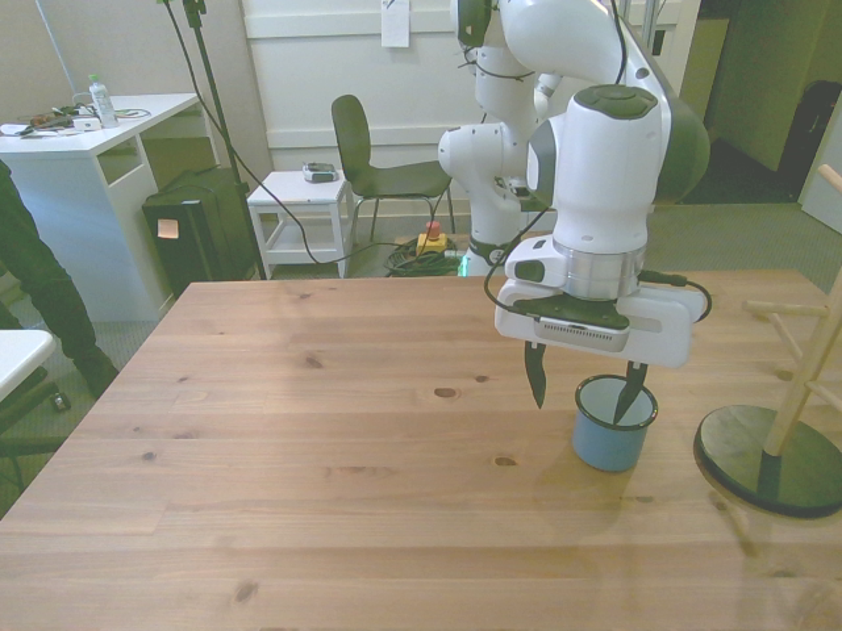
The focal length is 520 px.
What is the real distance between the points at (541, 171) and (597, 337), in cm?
17.7
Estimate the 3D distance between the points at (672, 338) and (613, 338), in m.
0.054
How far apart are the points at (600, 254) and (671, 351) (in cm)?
12.7
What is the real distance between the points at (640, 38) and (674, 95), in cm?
9.5
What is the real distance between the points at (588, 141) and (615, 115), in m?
0.027
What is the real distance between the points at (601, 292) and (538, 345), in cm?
11.5
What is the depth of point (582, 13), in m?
0.588
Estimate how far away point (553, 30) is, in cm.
60.1
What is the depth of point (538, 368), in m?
0.589
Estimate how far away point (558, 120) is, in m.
0.504
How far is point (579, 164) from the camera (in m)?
0.437
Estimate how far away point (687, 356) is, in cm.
49.7
